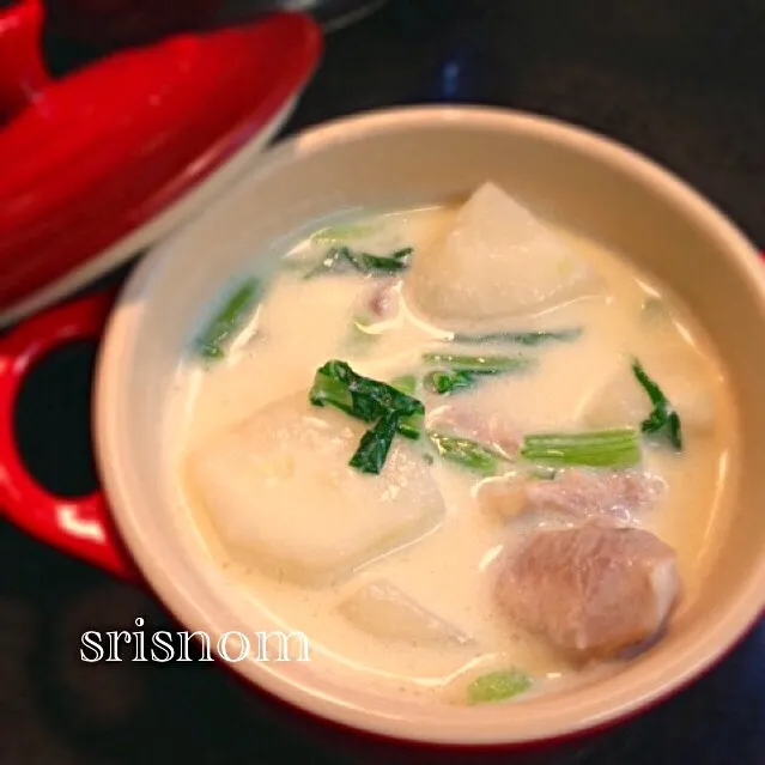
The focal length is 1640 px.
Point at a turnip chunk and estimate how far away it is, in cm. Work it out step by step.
Location: (311, 492)
Opposite edges: (189, 468), (441, 516)
Apparent size = √((441 - 189)² + (516 - 468)²) = 257 px
Physical size ≈ 5.3 cm
Depth = focal length · physical size / apparent size = 1640 · 5.3 / 257 = 33.8 cm
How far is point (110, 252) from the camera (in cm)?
32.4
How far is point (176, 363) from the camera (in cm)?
37.1
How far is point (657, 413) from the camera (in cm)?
35.9
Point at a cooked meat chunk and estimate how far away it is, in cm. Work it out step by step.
Location: (590, 587)
Opposite edges: (497, 587), (677, 589)
Apparent size = √((677 - 497)² + (589 - 587)²) = 180 px
Physical size ≈ 3.5 cm
Depth = focal length · physical size / apparent size = 1640 · 3.5 / 180 = 31.9 cm
